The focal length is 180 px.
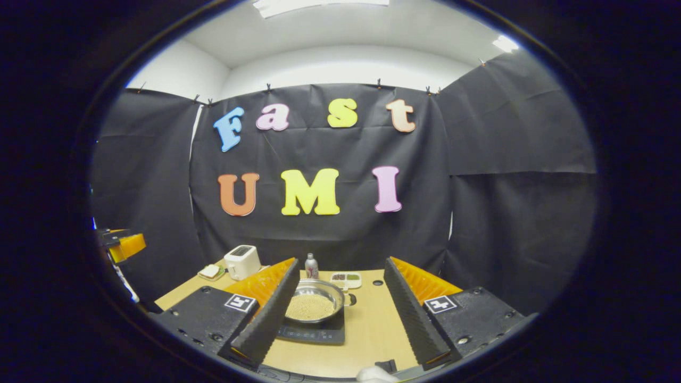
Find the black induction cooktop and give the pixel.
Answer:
(313, 333)

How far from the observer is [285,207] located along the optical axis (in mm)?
1011

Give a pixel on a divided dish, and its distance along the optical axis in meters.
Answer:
(346,279), 0.785 meters

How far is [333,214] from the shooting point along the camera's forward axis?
3.303 feet

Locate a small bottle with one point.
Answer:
(312, 265)

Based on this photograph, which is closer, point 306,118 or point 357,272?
point 357,272

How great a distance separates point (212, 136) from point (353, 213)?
126.6cm

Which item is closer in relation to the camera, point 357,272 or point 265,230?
point 357,272

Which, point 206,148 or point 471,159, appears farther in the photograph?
point 206,148

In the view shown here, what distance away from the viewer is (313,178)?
102.6cm

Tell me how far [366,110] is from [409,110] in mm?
322

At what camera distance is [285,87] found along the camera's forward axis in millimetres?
1018

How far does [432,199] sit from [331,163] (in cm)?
68.8

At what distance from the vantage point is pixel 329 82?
1.06 meters

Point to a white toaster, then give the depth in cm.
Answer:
(242,262), 68.9 cm

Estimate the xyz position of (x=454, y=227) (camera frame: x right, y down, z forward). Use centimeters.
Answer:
(71.8, 22.8, 90.7)

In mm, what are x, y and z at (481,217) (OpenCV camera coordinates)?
(759, 135, 695)

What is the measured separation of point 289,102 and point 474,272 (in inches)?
69.15

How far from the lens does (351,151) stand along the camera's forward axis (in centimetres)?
103.9

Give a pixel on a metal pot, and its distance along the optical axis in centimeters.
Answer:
[313, 302], 52.5 centimeters

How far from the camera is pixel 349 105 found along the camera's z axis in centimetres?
104.0

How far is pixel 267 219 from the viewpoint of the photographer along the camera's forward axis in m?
1.00
